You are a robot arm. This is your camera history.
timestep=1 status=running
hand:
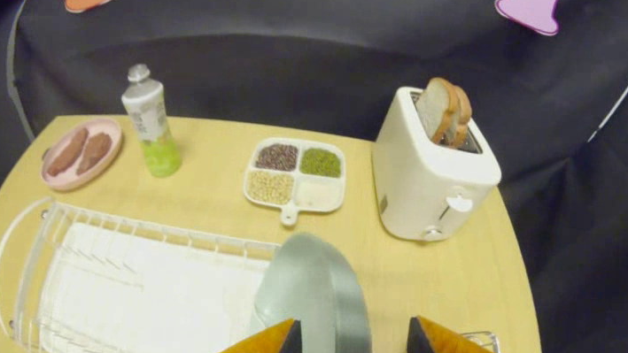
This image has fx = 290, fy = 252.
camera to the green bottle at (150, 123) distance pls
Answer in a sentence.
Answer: The green bottle at (150, 123) is at a depth of 37.0 cm.
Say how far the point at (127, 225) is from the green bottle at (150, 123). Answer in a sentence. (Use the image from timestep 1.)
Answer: The straight-line distance between the point at (127, 225) and the green bottle at (150, 123) is 17.6 cm.
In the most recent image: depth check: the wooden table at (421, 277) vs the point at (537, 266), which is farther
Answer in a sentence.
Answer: As for the wooden table at (421, 277) and the point at (537, 266), the farther away is the point at (537, 266).
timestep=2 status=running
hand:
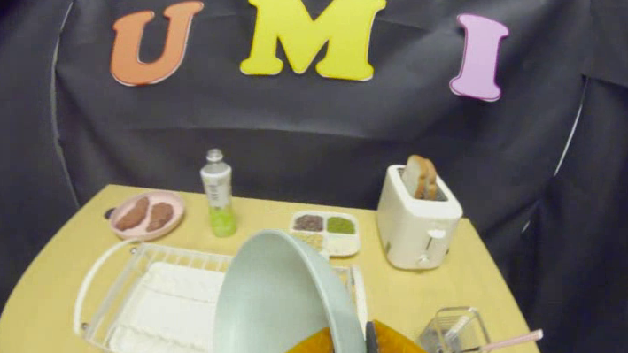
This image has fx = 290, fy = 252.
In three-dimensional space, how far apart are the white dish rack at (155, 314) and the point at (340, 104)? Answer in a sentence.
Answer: In the real scene, the white dish rack at (155, 314) and the point at (340, 104) are separated by 71.1 cm, point to point.
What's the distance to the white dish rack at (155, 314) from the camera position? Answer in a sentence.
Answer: The estimated depth of the white dish rack at (155, 314) from the camera is 38.6 cm.
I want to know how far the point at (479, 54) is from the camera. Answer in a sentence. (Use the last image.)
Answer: The estimated depth of the point at (479, 54) from the camera is 64.9 cm.
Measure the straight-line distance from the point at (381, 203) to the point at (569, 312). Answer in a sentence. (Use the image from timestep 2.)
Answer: The distance of the point at (381, 203) from the point at (569, 312) is about 75.4 cm.
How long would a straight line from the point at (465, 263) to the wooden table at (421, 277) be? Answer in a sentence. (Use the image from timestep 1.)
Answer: The distance of the point at (465, 263) from the wooden table at (421, 277) is about 9.6 cm.
